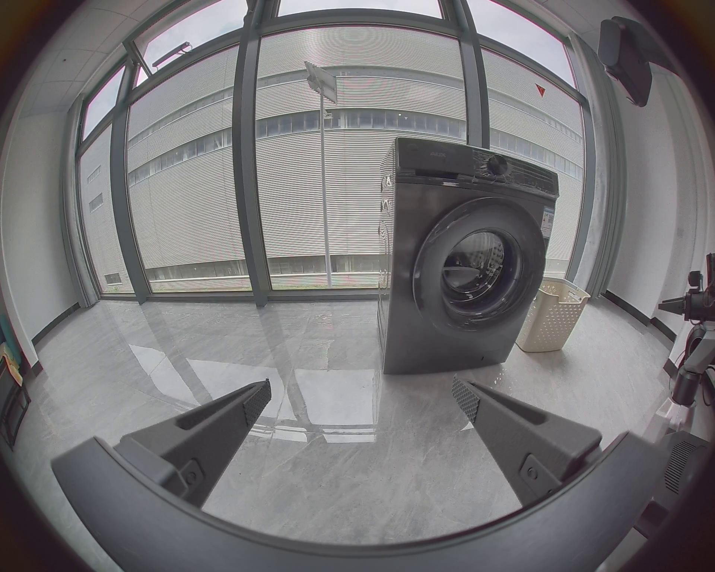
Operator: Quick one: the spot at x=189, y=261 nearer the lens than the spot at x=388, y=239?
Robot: No.
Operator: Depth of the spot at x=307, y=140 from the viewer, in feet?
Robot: 3.3 ft.
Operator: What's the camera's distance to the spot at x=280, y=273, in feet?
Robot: 4.5 ft.
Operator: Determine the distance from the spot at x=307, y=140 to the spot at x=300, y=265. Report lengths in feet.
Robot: 2.7 ft.
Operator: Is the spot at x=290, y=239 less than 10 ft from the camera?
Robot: Yes.
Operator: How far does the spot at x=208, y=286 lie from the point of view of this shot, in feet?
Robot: 4.6 ft.
